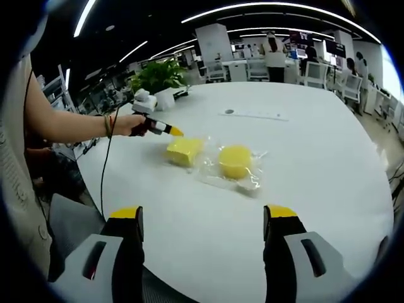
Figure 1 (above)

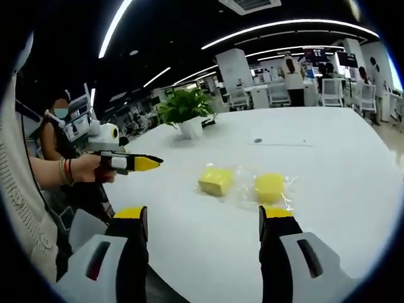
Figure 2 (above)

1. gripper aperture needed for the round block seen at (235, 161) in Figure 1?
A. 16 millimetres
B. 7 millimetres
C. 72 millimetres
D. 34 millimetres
C
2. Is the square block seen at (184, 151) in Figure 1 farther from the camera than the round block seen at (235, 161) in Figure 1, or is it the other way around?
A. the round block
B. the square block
B
